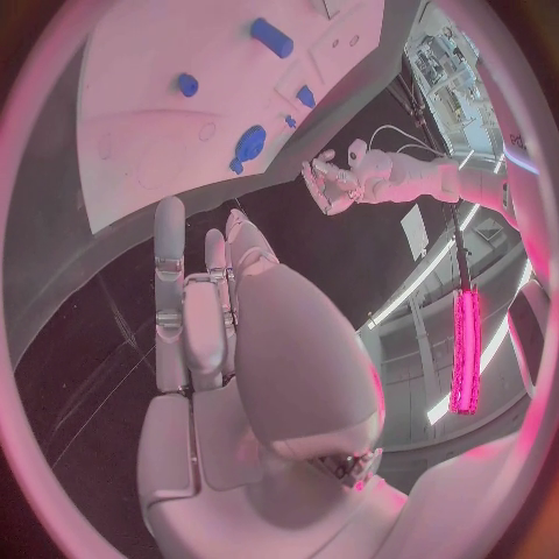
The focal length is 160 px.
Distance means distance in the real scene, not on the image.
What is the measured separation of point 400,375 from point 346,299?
2321 millimetres

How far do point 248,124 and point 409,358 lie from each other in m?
3.371

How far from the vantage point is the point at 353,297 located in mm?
1086

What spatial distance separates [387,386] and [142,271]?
3425 millimetres

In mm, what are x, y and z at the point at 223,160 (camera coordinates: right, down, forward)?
(-85, -161, 228)

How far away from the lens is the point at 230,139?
0.648 ft

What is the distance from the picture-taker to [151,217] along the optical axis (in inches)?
7.59

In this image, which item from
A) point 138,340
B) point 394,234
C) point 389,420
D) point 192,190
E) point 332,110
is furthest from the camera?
point 389,420

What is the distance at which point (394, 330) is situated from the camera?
2479 millimetres

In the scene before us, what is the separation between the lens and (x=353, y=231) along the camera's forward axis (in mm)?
972

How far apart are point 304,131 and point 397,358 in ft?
10.581

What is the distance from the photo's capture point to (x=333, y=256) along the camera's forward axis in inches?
40.11

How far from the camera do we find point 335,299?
1.100 meters

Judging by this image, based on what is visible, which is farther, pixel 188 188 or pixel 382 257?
pixel 382 257

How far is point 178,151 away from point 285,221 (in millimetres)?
915

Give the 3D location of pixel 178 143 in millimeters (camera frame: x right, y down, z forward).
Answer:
(-109, -125, 137)

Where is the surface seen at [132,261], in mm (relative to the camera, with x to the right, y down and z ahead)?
(-622, -64, 528)

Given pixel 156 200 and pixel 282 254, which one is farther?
pixel 282 254

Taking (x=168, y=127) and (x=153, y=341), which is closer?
(x=168, y=127)

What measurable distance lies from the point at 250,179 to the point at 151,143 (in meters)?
0.306

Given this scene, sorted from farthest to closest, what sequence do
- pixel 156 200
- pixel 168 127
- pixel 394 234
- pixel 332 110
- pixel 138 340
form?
pixel 394 234
pixel 138 340
pixel 332 110
pixel 156 200
pixel 168 127

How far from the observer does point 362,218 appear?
3.127 feet

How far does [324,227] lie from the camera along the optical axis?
0.982 metres
